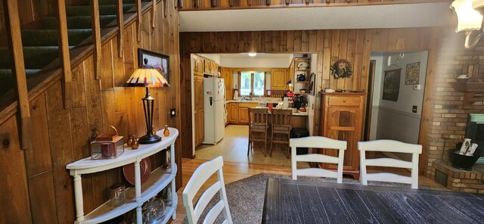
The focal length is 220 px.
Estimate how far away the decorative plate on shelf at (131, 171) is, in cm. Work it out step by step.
Opposite edges: (123, 176), (151, 166)
Actual size ≈ 26.5 cm
Size in pixels = sqrt((151 - 123)^2 + (176 - 166)^2) = 30 px
Distance = focal length * actual size / size in pixels = 220 * 26.5 / 30 = 194.3 cm
